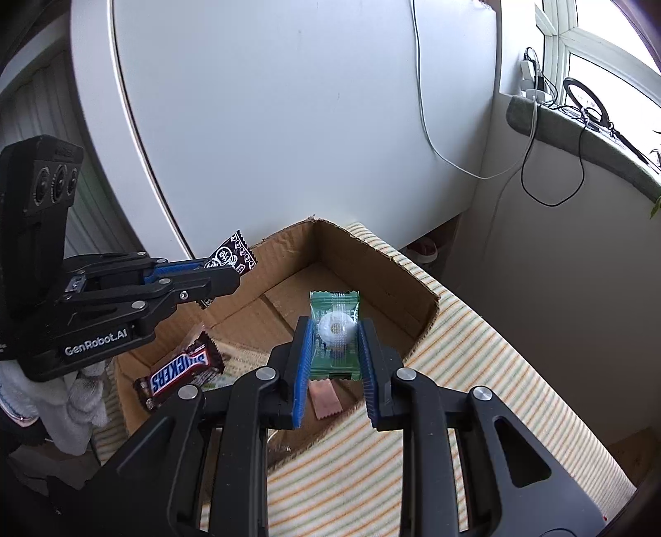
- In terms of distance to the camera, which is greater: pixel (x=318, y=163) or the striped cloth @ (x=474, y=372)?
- Comparing how far pixel (x=318, y=163) and the striped cloth @ (x=474, y=372) are from the camera, the farther is pixel (x=318, y=163).
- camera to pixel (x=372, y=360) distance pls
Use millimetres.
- The camera sees pixel (x=372, y=360) at a depth of 87 mm.
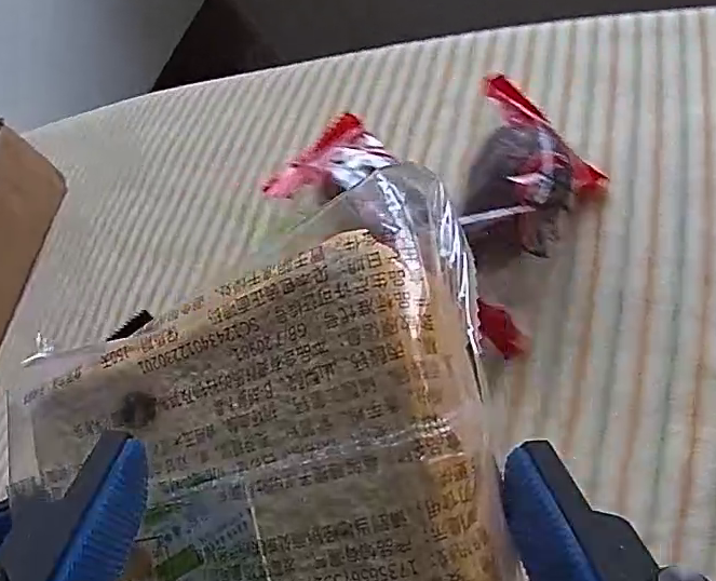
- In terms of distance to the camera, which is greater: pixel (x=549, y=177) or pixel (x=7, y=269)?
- Comparing how far pixel (x=549, y=177) and pixel (x=7, y=269) are from the camera, the farther is pixel (x=7, y=269).
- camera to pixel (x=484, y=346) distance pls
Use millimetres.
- The camera sees pixel (x=484, y=346) at a depth of 215 mm.
